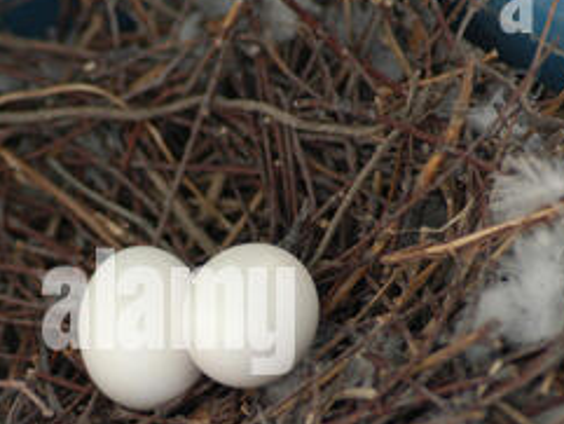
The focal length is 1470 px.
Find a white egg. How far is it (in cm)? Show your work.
Location: (136, 329)
Edge pixels: (134, 247), (141, 408)
Span in the image = sqrt((141 - 134)**2 + (408 - 247)**2) = 161 px
True span ~ 3.8 cm
Distance from the camera = focal length * true span / span in the image = 1470 * 3.8 / 161 = 34.7 cm
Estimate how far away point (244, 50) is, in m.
0.381
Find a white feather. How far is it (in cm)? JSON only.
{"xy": [532, 286], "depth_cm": 31.7}
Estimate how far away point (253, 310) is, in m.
0.331
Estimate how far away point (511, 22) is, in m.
0.358
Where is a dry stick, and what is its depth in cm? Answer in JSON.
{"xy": [150, 115], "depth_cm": 37.8}
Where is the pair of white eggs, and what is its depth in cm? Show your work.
Location: (195, 322)
Edge pixels: (78, 338), (317, 303)
Span in the image = sqrt((317 - 78)**2 + (338 - 303)**2) = 242 px
True span ~ 5.6 cm
Distance from the camera = focal length * true span / span in the image = 1470 * 5.6 / 242 = 34.0 cm
